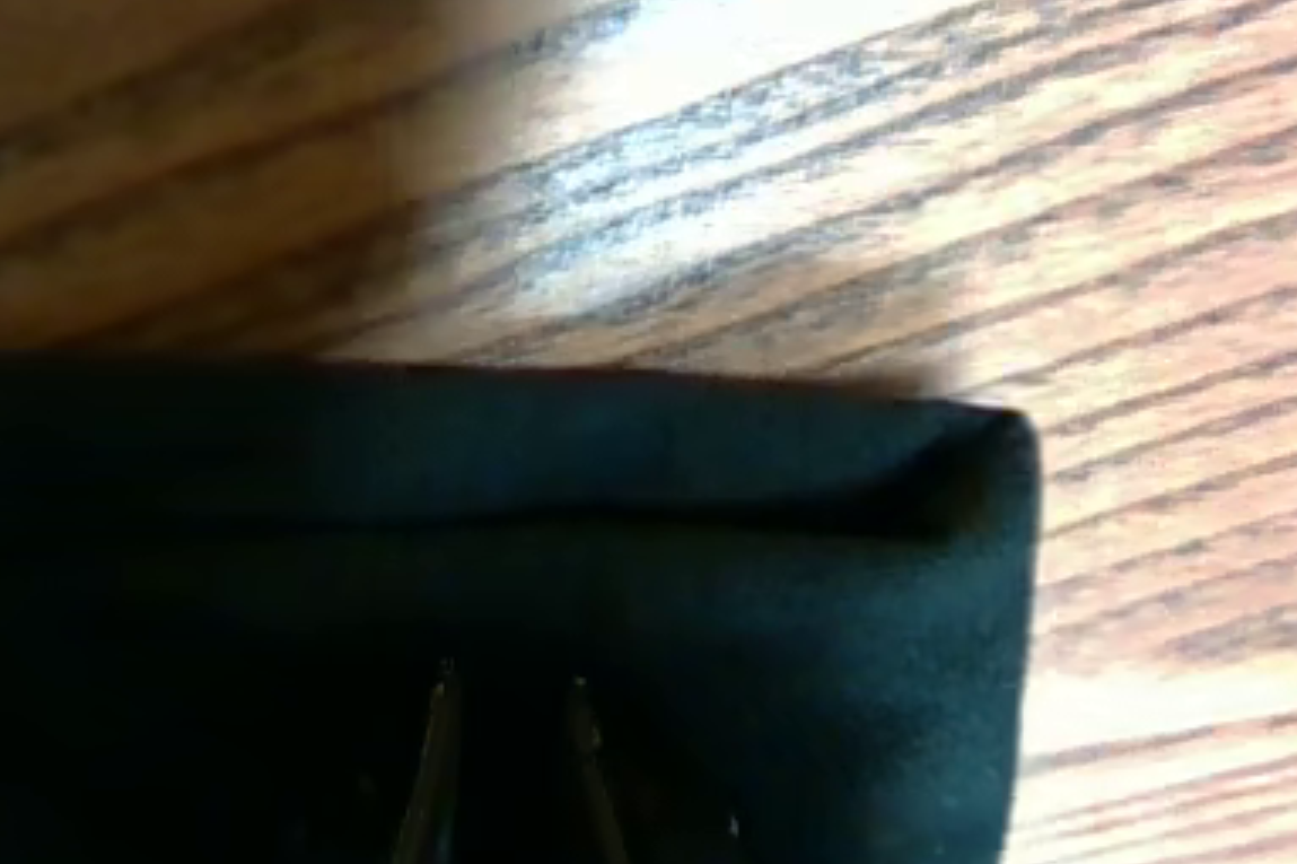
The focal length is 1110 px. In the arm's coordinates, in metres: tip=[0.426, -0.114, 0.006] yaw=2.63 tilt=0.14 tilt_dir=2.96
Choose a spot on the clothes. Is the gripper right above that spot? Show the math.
Clothes: pixel (45, 598)
Spot straight below the gripper: (498, 658)
Offset right in the picture: about -0.040 m
Offset up in the picture: about 0.008 m
Picture right, in the arm's axes = (cos(yaw), sin(yaw)) = (cos(2.63), sin(2.63)) = (-0.872, 0.490)
Picture up, in the arm's axes = (-sin(yaw), cos(yaw)) = (-0.490, -0.872)
Move = offset right * picture right + offset up * picture up = -0.040 * (-0.872, 0.490) + 0.008 * (-0.490, -0.872) = (0.031, -0.027) m
New position = tip + move = (0.426, -0.114) + (0.031, -0.027) = (0.457, -0.141) m
Length of the move = sqrt(0.031^2 + (-0.027)^2) = 0.041 m
Lined up (within 0.02 m)? 0.041 >= 0.02, so no
